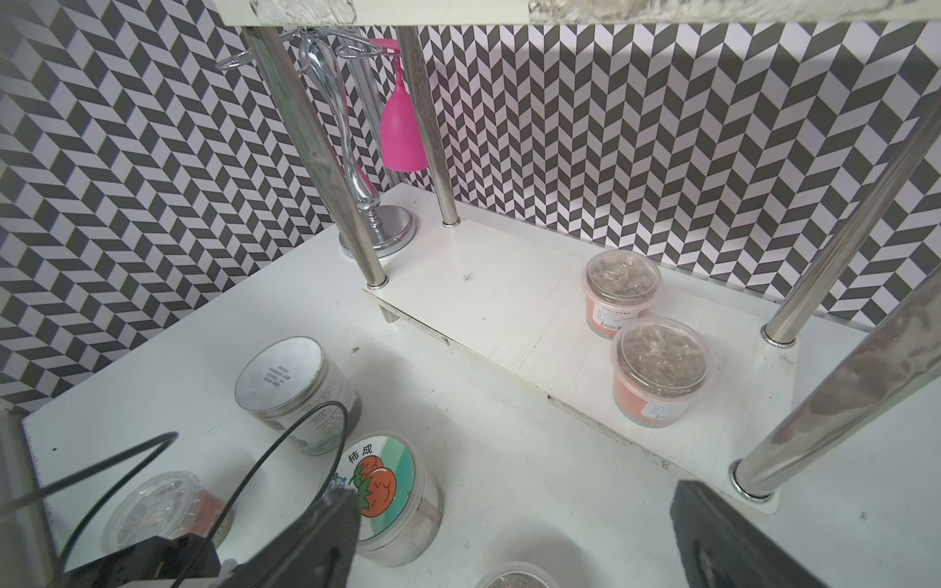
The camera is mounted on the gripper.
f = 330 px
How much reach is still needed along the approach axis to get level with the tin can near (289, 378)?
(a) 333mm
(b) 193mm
(b)
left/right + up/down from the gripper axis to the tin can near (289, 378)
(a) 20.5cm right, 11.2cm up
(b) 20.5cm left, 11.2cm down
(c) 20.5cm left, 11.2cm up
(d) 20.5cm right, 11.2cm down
(b)
